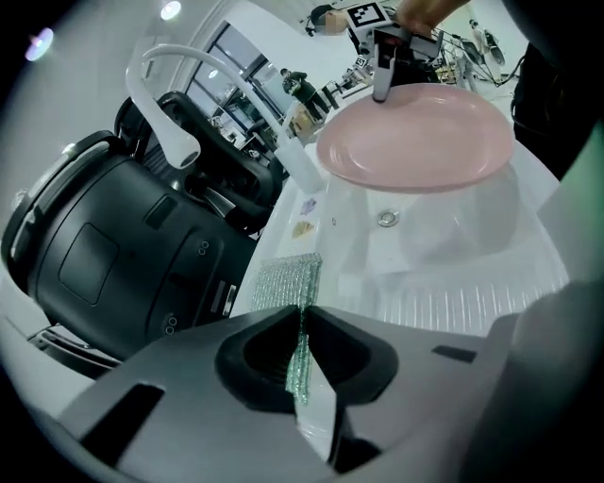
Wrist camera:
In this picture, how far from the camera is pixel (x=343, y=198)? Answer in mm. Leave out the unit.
308
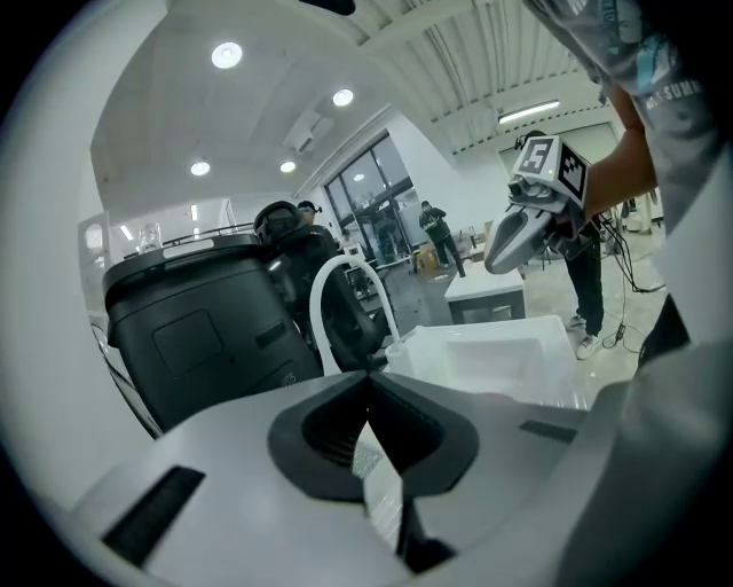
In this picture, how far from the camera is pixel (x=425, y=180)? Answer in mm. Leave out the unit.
3798
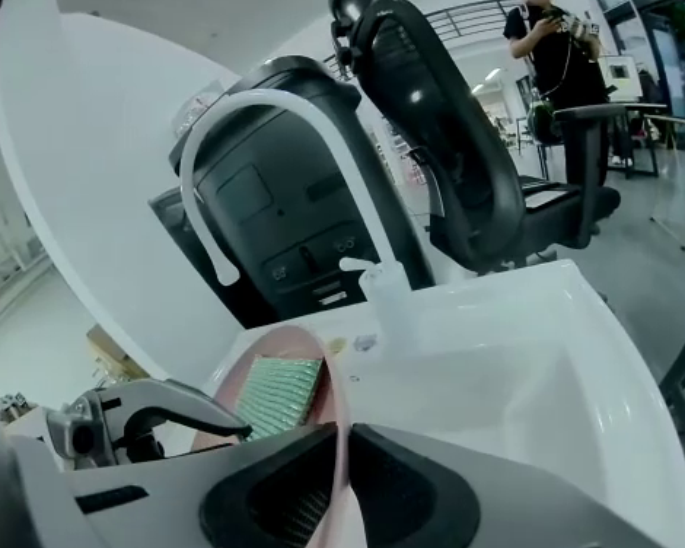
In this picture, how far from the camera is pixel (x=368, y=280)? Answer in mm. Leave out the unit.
246
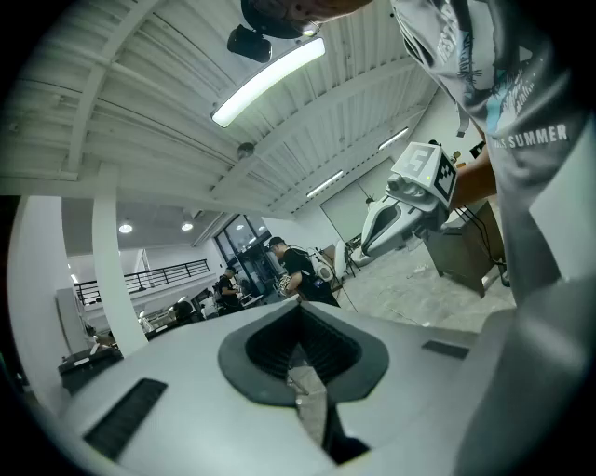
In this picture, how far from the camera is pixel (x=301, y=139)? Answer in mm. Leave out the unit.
2050
